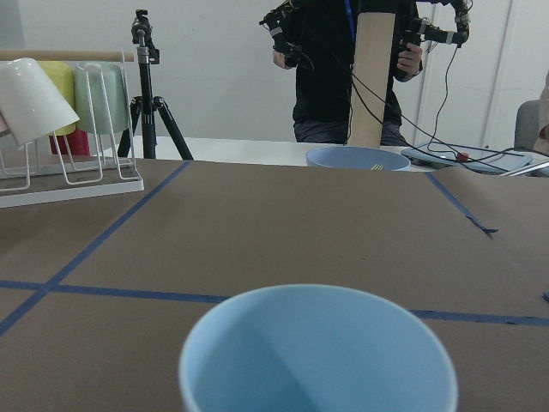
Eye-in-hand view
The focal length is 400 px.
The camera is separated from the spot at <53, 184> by 53 cm.
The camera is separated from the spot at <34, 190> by 51 cm.
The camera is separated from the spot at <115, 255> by 37 cm.
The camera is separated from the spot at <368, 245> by 40 cm.
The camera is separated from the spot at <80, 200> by 50 cm.
